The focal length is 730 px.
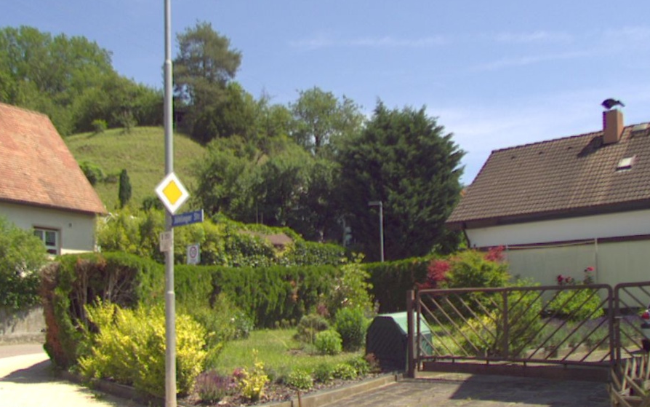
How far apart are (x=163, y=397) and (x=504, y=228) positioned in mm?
22163

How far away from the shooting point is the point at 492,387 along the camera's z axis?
11.0m

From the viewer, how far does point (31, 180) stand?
104 ft

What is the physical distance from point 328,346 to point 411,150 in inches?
1158

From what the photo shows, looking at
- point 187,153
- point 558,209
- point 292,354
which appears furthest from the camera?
point 187,153

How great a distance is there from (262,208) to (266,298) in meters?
24.7

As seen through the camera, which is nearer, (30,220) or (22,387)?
(22,387)

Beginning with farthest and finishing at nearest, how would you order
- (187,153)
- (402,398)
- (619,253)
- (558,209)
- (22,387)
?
1. (187,153)
2. (558,209)
3. (619,253)
4. (22,387)
5. (402,398)

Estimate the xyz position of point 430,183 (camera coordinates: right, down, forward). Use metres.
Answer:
(6.04, -1.01, 43.22)

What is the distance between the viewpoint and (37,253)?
26.9 metres

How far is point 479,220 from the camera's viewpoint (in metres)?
29.8

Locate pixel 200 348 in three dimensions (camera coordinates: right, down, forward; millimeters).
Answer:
(-1710, 1924, 9734)

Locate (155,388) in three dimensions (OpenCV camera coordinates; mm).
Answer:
(-2349, 2480, 9693)

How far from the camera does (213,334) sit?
1030 centimetres

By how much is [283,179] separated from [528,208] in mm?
19933

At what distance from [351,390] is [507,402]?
93.1 inches

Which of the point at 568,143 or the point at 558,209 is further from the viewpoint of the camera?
the point at 568,143

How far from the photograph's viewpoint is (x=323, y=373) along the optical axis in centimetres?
1199

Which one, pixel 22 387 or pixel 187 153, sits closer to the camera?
pixel 22 387

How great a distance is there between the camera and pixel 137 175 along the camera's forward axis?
5946cm

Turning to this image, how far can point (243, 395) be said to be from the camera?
9778mm

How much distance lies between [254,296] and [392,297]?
6.13m

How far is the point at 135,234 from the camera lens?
1249 inches
